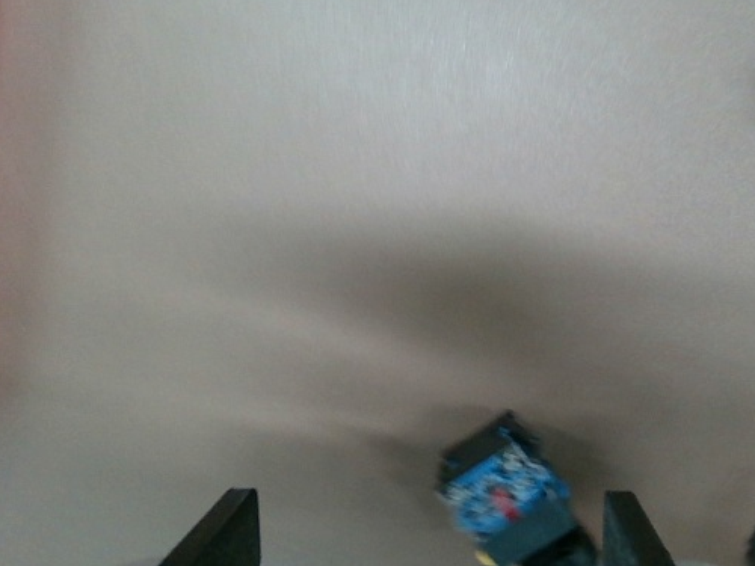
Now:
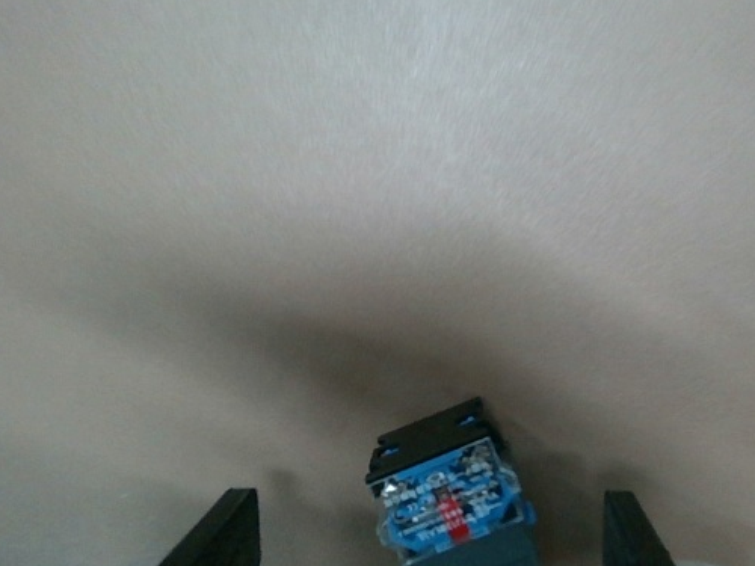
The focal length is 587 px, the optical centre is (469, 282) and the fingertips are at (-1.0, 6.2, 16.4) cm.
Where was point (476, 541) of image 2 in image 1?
[526, 518]
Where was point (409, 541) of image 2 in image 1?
[477, 526]
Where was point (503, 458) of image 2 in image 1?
[532, 455]
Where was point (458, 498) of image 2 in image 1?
[506, 491]
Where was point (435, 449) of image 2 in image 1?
[480, 456]
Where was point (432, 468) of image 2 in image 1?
[481, 473]
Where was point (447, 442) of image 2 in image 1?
[488, 450]
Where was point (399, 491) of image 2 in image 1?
[461, 492]
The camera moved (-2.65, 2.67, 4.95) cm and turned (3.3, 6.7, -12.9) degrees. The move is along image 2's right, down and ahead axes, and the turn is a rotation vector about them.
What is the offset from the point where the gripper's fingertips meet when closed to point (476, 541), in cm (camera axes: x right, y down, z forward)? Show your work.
In image 1: (526, 518)
Lens distortion: small
Corrected for the turn = (526, 518) rotated by (-3.3, -6.7, 12.9) degrees = (399, 557)
Shift in x = 399 - 476 = -77 px
Pixels from centre = 399 - 469 = -70 px
Depth = (focal length * move right - pixels from centre * move ahead) / shift = (587 * (-2.65) - (-70) * 4.95) / (-77) = (-1555.55 - (-346.5)) / (-77) = -1209.05 / (-77) = 15.7 cm
Right of the camera = (x - centre x) * depth / focal length = (476 - 469) * 15.7 / 587 = 0.2 cm
Down from the camera = (y - centre y) * depth / focal length = (541 - 282) * 15.7 / 587 = 6.9 cm
From the fingertips = (right, down, depth) - fingertips = (0.2, 6.9, 15.7) - (-1.0, 6.2, 16.4) = (1.2, 0.7, -0.7) cm
Between the fingers? yes
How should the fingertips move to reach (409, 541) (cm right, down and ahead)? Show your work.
In image 1: (477, 526)
Lens distortion: small
Corrected for the turn = (477, 526) rotated by (-3.3, -6.7, 12.9) degrees = (347, 557)
Shift in x = 347 - 409 = -62 px
Pixels from centre = 347 - 469 = -122 px
Depth = (focal length * move right - pixels from centre * move ahead) / shift = (587 * (-2.65) - (-122) * 4.95) / (-62) = (-1555.55 - (-603.9)) / (-62) = -951.65 / (-62) = 15.3 cm
Right of the camera = (x - centre x) * depth / focal length = (409 - 469) * 15.3 / 587 = -1.6 cm
Down from the camera = (y - centre y) * depth / focal length = (541 - 282) * 15.3 / 587 = 6.8 cm
From the fingertips = (right, down, depth) - fingertips = (-1.6, 6.8, 15.3) - (-1.0, 6.2, 16.4) = (-0.6, 0.6, -1.1) cm
Between the fingers? yes
